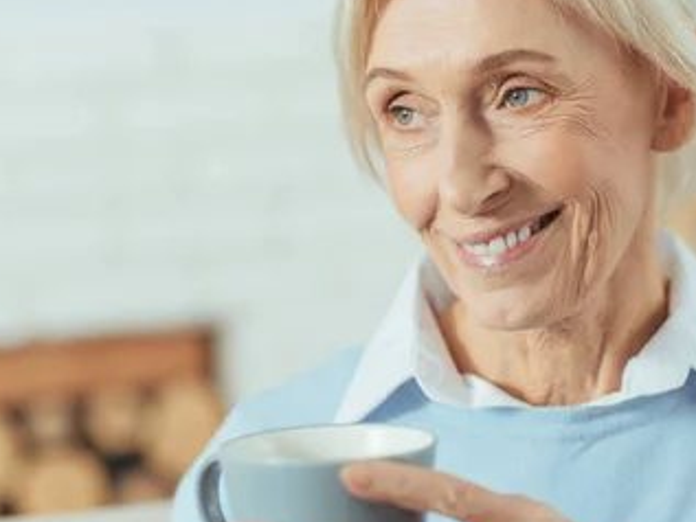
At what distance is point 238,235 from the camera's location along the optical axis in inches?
131

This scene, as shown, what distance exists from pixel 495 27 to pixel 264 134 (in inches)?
83.4

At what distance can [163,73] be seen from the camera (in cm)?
330

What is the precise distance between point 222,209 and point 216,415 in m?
0.39

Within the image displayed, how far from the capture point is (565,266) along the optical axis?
4.21 ft

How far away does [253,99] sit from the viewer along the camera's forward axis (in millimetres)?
3338

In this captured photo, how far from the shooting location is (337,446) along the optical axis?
100 centimetres

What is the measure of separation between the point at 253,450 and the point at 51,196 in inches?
92.7

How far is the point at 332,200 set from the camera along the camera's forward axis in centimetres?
336

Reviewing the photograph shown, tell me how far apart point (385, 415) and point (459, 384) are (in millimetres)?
63

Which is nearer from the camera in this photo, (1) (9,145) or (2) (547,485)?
(2) (547,485)

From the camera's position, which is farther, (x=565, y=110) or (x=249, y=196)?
(x=249, y=196)

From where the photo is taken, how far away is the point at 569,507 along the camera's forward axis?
1.31 meters

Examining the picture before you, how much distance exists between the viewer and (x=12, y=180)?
3249 millimetres

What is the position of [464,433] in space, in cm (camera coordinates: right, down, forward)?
(9, 13, 135)

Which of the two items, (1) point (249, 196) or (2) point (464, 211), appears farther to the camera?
(1) point (249, 196)

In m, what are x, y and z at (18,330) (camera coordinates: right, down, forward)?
(-0.59, 0.13, 3.26)

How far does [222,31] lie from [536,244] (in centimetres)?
213

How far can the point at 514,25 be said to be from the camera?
124 cm

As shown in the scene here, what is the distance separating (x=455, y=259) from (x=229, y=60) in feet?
6.86

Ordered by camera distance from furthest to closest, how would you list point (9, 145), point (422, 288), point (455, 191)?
point (9, 145)
point (422, 288)
point (455, 191)

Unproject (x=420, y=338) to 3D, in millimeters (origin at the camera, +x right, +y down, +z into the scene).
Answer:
(56, 60, 1380)

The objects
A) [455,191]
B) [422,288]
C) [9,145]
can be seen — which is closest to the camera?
[455,191]
